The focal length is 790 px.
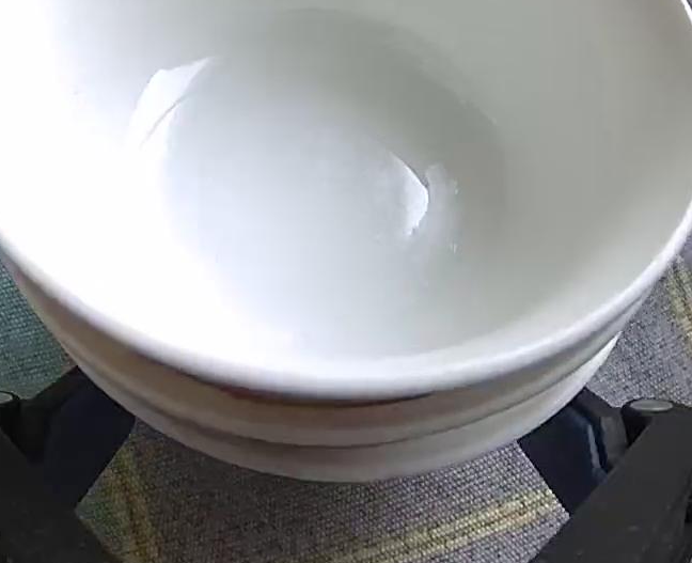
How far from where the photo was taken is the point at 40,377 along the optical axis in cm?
18.1

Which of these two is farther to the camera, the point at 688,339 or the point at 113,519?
the point at 688,339

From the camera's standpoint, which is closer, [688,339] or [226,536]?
[226,536]

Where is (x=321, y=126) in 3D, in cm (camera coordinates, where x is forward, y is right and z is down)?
(13.3, -0.4, -2.6)

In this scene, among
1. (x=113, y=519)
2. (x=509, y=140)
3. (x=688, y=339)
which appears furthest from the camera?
(x=688, y=339)

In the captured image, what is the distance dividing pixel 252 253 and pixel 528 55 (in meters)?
0.055

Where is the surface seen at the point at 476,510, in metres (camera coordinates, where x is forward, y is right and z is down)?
(0.182, 0.031, 0.055)

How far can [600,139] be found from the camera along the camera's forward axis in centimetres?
11.3

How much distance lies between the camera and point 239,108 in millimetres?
132

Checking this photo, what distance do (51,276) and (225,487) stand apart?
114mm

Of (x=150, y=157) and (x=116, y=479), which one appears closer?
(x=150, y=157)

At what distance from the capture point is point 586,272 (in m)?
0.105

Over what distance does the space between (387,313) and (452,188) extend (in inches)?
0.97

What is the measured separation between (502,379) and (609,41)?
6.3cm

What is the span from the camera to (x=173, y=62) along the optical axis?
0.128 meters

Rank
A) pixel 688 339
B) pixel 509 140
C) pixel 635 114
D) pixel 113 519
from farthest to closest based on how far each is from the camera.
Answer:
pixel 688 339 → pixel 113 519 → pixel 509 140 → pixel 635 114

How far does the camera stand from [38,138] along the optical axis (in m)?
0.103

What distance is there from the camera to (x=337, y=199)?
0.130 metres

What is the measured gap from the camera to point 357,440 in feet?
0.274

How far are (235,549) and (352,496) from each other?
3.0 centimetres

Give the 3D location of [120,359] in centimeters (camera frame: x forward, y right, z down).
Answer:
(7.9, -2.3, 0.8)

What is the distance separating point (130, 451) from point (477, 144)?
0.347 feet

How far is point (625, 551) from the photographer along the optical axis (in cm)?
6.6
